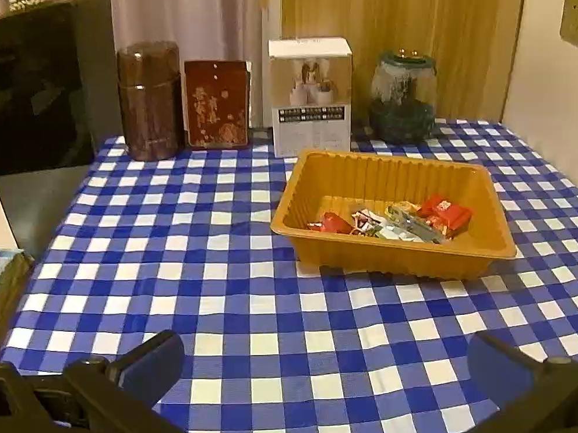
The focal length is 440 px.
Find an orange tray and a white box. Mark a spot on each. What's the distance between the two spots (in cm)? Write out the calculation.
Orange tray: pixel (326, 181), depth ≈ 63.8 cm
White box: pixel (310, 71), depth ≈ 66.5 cm
Difference in the image plane ≈ 18.4 cm
Depth difference = 66.5 - 63.8 = 2.7 cm
Distance = sqrt(difference in the image plane^2 + depth difference^2) = sqrt(18.4^2 + 2.7^2) = 18.6 cm
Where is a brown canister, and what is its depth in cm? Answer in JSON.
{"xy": [148, 66], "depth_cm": 63.2}
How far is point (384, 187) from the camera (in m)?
0.631
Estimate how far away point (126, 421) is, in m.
0.067
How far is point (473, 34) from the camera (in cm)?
80.9
